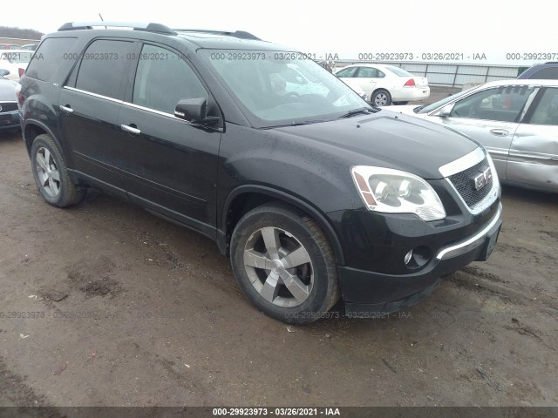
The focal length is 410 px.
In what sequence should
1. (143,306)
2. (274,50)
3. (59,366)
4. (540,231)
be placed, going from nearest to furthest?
(59,366) → (143,306) → (274,50) → (540,231)

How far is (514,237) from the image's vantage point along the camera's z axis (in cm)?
420

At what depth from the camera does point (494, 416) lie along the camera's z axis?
216cm

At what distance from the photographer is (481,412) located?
2.18 metres

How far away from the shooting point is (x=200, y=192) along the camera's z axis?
2975 millimetres

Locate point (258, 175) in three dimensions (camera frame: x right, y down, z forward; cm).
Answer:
(-13, -21, 259)

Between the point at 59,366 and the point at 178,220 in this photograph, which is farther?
the point at 178,220

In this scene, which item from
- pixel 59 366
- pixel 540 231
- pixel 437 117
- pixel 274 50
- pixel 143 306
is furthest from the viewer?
pixel 437 117

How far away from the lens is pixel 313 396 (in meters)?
2.25

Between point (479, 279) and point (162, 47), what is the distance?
125 inches

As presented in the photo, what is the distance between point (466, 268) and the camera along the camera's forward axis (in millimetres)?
3537

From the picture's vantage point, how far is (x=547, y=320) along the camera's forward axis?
2902 mm

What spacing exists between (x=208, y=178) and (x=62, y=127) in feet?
6.79

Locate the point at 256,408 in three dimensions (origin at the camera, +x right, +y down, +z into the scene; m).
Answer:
(-0.12, 1.06, 2.17)

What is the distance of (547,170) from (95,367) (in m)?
5.06

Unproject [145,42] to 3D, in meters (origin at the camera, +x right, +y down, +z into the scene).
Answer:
(-1.10, -1.37, 3.36)

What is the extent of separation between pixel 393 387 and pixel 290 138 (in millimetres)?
1597

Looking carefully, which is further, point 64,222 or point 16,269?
point 64,222

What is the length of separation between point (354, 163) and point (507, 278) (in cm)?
200

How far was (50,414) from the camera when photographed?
6.88ft

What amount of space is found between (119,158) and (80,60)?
3.98 feet

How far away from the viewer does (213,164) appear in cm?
282

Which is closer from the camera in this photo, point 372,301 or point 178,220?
point 372,301
